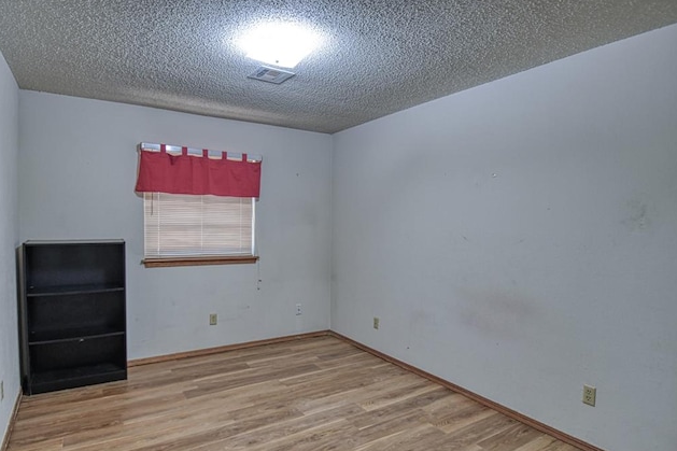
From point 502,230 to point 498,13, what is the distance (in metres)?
1.47

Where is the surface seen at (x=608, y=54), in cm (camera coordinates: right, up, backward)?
(153, 97, -228)

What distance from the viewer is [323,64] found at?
2.60m

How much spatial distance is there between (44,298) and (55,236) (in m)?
0.51

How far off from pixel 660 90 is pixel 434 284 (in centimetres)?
199

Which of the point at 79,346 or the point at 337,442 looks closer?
the point at 337,442

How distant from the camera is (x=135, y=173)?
365 centimetres

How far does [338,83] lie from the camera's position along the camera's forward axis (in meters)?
2.98

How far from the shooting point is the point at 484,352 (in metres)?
3.00

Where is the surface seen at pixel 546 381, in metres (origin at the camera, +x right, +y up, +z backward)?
(1.34, -1.01, -2.60)

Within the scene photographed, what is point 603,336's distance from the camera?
2321 millimetres

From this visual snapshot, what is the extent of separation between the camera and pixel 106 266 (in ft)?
11.5

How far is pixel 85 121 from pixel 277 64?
78.0 inches

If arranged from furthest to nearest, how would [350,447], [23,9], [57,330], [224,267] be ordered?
1. [224,267]
2. [57,330]
3. [350,447]
4. [23,9]

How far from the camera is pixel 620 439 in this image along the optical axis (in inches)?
88.2

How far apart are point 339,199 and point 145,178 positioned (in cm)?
203

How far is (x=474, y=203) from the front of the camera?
3.08 m

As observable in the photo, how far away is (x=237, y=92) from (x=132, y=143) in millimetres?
1179

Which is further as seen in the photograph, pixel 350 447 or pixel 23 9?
pixel 350 447

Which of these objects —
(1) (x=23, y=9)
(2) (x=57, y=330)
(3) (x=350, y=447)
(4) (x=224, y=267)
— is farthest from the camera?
(4) (x=224, y=267)

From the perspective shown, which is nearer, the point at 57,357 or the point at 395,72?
the point at 395,72

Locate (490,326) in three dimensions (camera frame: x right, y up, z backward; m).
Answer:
(1.11, -0.74, -2.95)

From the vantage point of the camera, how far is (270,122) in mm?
4238
